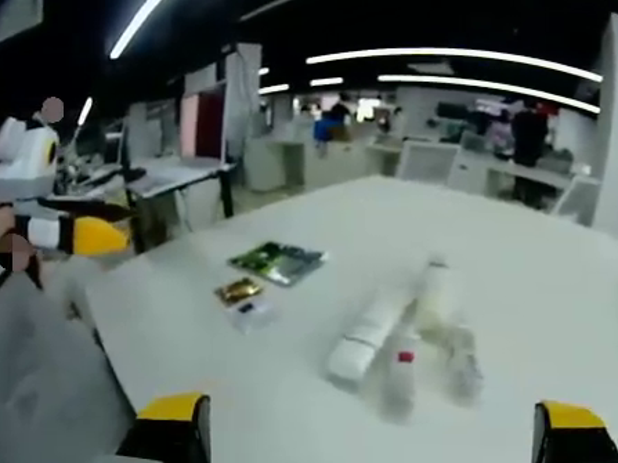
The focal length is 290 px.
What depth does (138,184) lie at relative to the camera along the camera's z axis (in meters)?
0.757

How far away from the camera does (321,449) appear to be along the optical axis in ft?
0.655

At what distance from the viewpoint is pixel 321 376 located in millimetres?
282

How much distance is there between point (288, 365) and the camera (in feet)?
0.981

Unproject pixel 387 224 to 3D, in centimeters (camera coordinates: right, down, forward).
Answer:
(19.0, -1.8, 69.3)

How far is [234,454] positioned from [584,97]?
5926 mm

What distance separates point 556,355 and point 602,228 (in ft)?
9.026

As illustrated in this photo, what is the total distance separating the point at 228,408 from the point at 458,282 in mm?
394

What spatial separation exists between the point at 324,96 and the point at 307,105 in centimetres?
34.3

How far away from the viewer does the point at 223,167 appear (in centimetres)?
78.1

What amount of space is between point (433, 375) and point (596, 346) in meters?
0.275

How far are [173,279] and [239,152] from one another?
3899 mm

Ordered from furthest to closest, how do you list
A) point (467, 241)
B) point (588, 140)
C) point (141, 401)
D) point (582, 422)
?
1. point (588, 140)
2. point (467, 241)
3. point (141, 401)
4. point (582, 422)

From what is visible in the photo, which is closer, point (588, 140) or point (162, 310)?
point (162, 310)

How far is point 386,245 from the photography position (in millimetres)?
581

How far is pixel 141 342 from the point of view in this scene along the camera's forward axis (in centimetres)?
33.8

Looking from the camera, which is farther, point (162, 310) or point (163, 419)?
point (162, 310)

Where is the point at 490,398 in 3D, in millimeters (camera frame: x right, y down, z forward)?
(180, 170, 220)

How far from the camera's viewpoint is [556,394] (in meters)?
0.196

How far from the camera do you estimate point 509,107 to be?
146.22 inches

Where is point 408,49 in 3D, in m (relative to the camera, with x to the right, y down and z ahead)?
(1.451, -3.078, 3.952)

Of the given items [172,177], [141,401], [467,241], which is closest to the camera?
[141,401]

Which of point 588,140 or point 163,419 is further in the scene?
point 588,140
